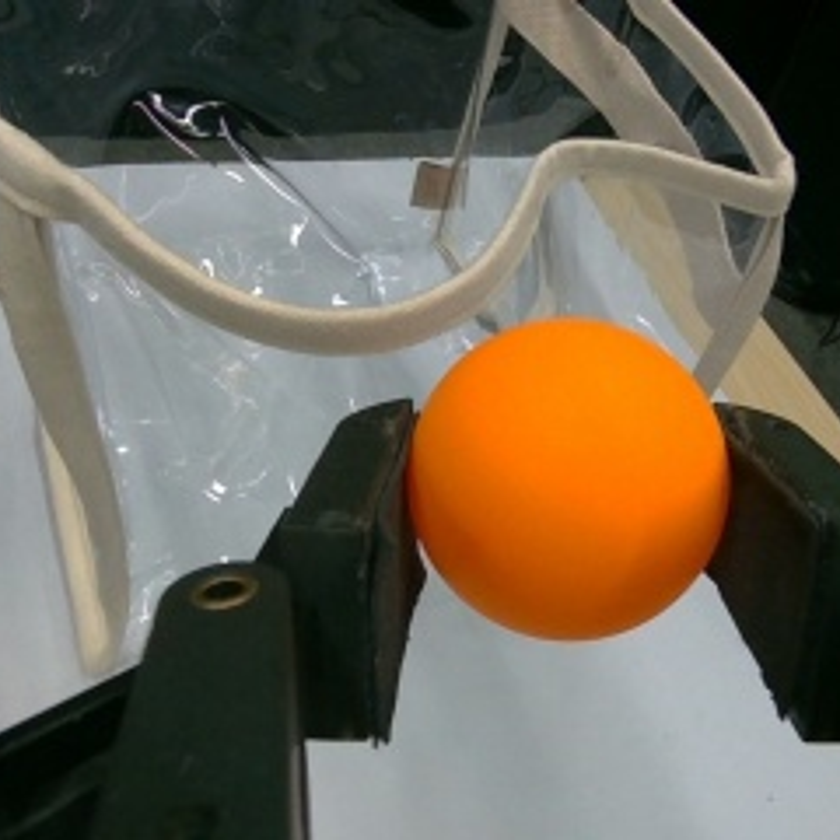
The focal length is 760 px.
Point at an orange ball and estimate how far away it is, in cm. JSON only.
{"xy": [568, 446], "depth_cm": 8.5}
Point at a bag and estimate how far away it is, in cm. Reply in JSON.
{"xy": [285, 190], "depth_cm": 41.1}
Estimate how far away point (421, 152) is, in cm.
47.9
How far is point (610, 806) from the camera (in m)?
0.294
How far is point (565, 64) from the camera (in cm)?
31.2
